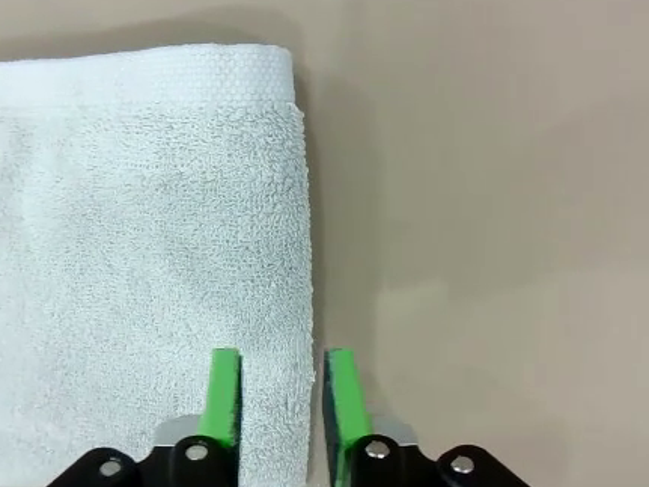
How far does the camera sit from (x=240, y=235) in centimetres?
17.3

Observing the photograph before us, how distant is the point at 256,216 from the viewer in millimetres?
171

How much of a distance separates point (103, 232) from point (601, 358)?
0.623 feet

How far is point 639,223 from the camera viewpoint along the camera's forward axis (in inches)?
6.98

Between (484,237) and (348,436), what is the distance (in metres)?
0.10

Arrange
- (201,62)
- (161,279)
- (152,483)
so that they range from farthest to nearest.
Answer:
(161,279) → (201,62) → (152,483)

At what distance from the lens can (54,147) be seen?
0.548ft

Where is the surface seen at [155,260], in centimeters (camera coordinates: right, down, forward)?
(-5.7, 0.6, 17.8)

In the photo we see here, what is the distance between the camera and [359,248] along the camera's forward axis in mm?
187

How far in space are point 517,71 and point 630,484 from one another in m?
0.18

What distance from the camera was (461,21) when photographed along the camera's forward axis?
167mm

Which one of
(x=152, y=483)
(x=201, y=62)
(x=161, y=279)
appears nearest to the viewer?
(x=152, y=483)

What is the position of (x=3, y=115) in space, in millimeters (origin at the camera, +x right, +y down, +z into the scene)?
(-113, -45, 166)

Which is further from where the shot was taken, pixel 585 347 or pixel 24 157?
pixel 585 347

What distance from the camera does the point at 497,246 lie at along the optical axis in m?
0.18

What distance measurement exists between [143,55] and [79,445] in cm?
14.4

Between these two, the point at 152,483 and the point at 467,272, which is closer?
the point at 152,483

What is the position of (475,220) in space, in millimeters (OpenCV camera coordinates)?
(52, -7, 182)

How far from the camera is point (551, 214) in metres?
0.18

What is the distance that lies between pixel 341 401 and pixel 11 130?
14.5 centimetres

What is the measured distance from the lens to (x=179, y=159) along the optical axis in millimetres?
164

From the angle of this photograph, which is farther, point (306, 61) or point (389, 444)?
point (306, 61)

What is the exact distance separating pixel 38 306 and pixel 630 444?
0.25 metres
